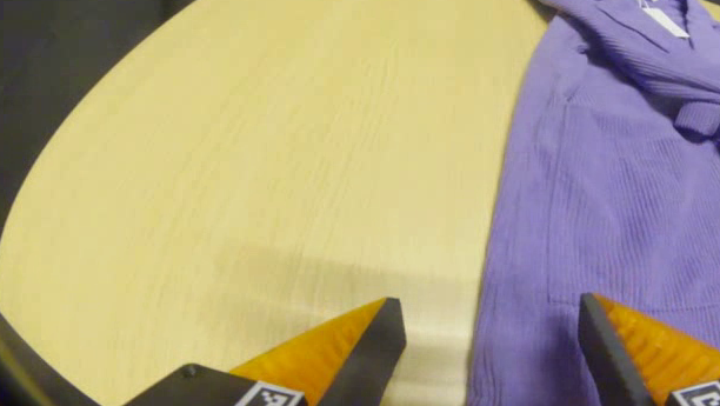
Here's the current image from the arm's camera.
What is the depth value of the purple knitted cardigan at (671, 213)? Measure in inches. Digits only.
7.6
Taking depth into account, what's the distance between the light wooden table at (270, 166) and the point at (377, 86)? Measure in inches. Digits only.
4.6
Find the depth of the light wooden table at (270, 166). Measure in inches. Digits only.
10.1
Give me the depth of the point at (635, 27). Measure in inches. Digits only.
13.2
